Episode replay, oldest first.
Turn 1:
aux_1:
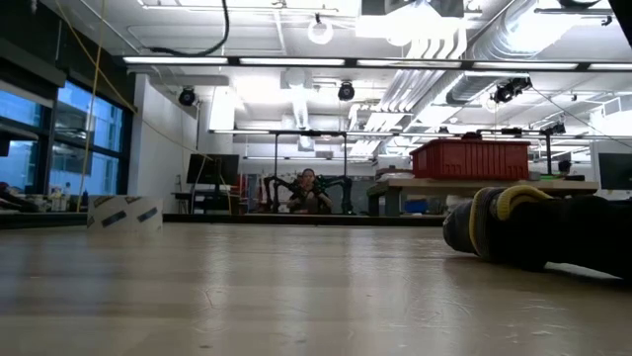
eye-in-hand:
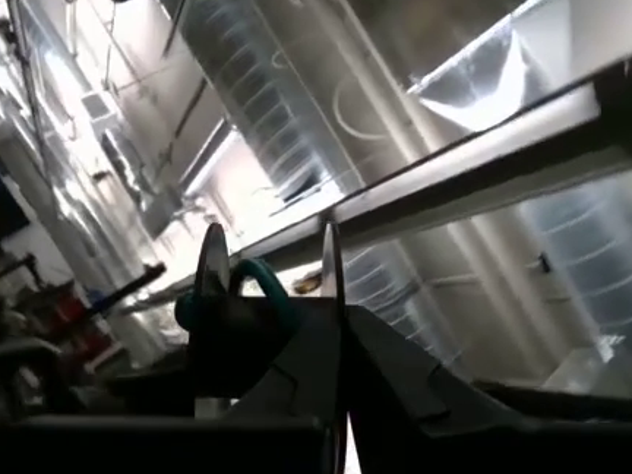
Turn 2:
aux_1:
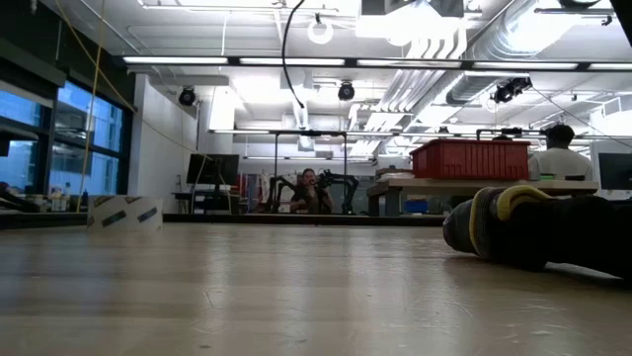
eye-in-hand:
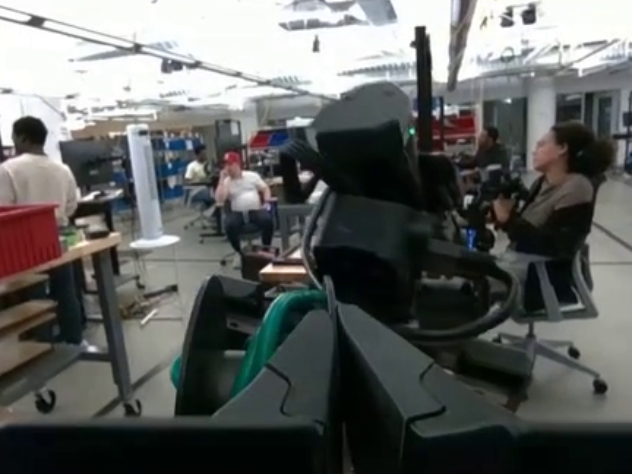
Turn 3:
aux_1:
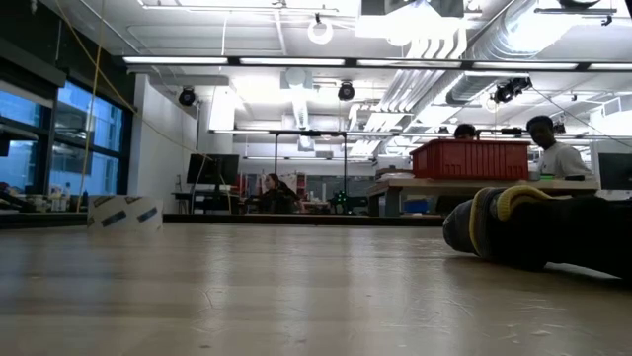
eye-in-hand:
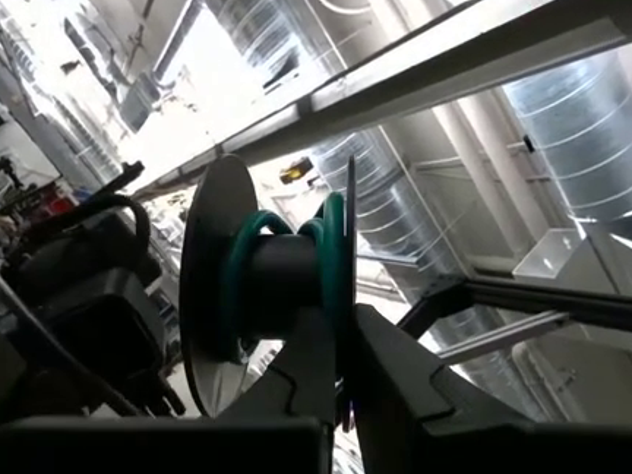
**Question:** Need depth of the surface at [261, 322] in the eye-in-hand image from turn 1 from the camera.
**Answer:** 0.12 meters

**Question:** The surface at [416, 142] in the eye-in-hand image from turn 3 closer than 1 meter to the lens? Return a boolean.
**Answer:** false

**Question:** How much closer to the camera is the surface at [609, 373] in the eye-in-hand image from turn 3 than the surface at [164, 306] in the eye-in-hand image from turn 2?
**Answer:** 1.77 meters

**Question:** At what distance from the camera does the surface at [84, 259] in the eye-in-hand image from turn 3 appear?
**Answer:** 0.26 meters

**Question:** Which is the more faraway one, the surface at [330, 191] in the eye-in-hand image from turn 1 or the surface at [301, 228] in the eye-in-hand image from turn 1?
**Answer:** the surface at [330, 191] in the eye-in-hand image from turn 1

